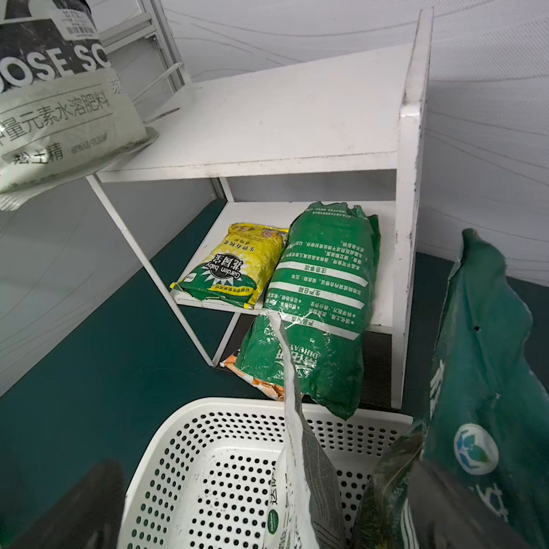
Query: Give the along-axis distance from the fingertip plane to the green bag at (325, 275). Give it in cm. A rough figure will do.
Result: 25 cm.
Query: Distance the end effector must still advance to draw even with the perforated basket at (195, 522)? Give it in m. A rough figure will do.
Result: 0.20 m.
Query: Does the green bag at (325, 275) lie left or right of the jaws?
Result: Right.
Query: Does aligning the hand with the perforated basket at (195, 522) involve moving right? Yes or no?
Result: No.
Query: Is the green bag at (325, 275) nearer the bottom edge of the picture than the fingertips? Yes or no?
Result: No.
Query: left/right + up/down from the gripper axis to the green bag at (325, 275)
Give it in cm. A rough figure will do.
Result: 7 cm to the right; 5 cm down.
